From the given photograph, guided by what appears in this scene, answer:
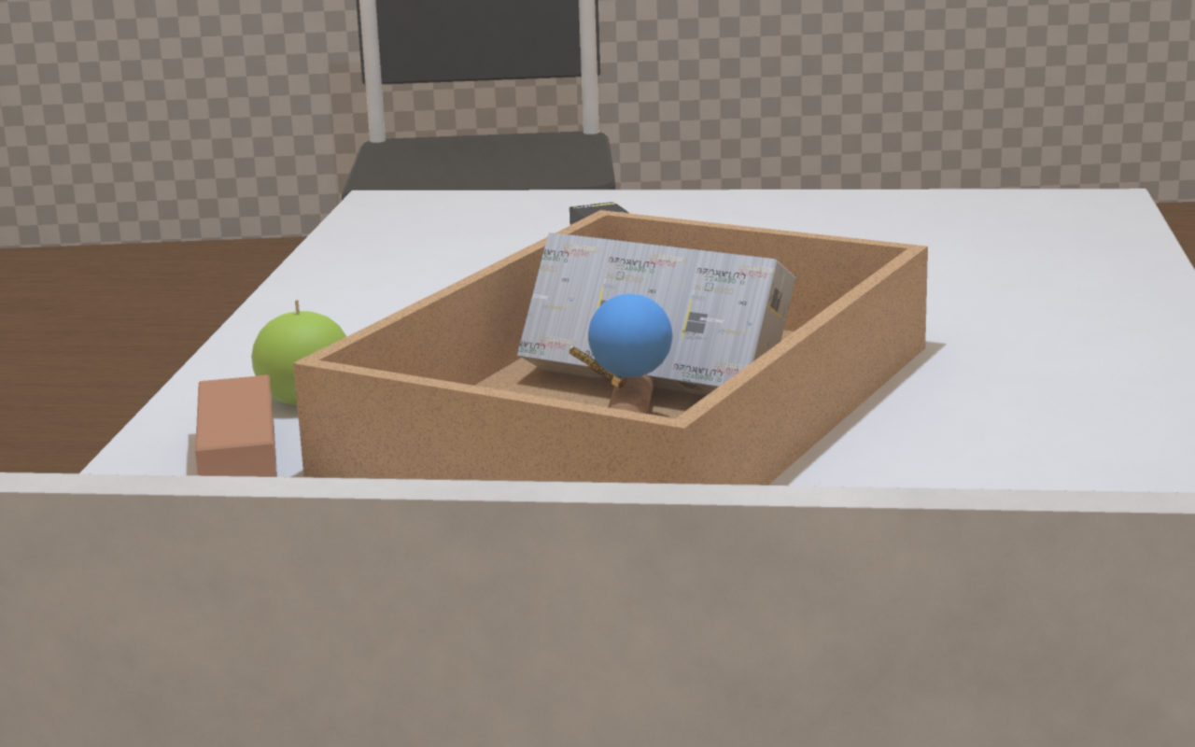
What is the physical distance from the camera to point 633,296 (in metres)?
1.194

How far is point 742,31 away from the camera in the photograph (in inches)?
173.92

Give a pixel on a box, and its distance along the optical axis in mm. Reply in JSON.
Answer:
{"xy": [688, 287], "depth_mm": 1253}

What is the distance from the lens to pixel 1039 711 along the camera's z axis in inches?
29.65

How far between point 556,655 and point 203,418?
46.2 cm

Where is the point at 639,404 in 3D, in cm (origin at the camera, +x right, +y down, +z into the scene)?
(2.6, 2.0, 119.7)

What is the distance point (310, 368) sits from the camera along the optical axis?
1.134 m

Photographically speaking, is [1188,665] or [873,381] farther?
[873,381]

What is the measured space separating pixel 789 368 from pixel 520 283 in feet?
0.886

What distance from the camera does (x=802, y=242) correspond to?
4.475ft

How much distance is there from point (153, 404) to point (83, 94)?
10.884 feet

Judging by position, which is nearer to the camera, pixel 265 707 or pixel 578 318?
pixel 265 707

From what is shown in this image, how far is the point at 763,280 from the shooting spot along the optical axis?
1.231m

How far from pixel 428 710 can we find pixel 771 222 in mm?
963

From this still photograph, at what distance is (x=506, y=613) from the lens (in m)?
0.767

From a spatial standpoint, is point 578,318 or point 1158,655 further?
point 578,318

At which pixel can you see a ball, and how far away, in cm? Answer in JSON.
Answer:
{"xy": [630, 335], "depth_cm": 117.8}

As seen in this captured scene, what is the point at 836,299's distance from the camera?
1.365 metres

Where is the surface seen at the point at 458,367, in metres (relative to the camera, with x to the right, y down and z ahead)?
(-0.093, -0.004, 1.283)
